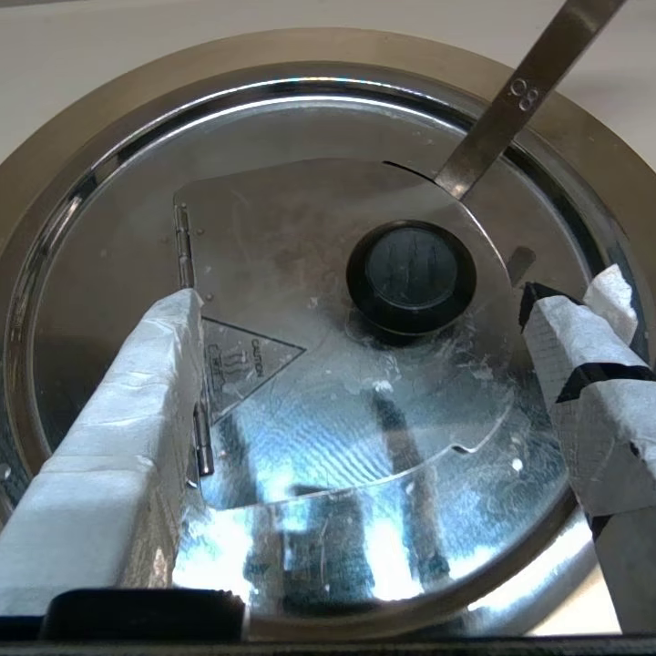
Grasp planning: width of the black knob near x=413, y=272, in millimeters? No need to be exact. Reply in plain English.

Close to 43 mm.

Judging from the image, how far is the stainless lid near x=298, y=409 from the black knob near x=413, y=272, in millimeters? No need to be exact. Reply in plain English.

That's roughly 59 mm.

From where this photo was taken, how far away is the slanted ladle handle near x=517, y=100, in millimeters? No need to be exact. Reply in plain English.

It's about 199 mm away.

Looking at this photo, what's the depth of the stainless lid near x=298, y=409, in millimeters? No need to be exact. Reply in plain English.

It's 197 mm away.

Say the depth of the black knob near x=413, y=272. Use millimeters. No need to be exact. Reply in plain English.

Roughly 194 mm.

